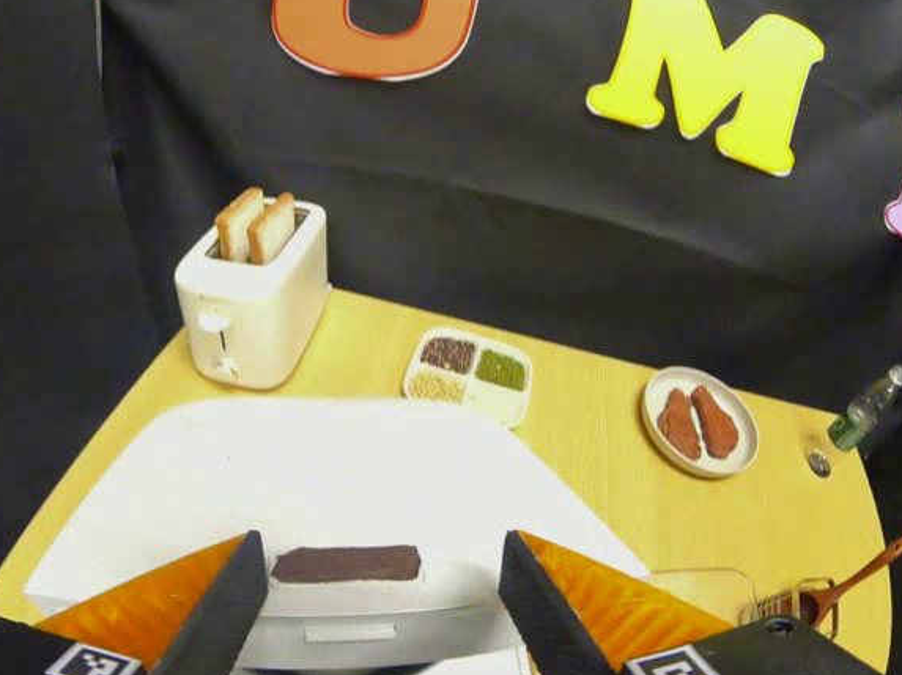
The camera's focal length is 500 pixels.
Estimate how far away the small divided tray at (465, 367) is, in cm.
60.6
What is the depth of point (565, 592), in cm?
11.0
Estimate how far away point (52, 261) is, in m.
0.650
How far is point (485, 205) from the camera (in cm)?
69.4
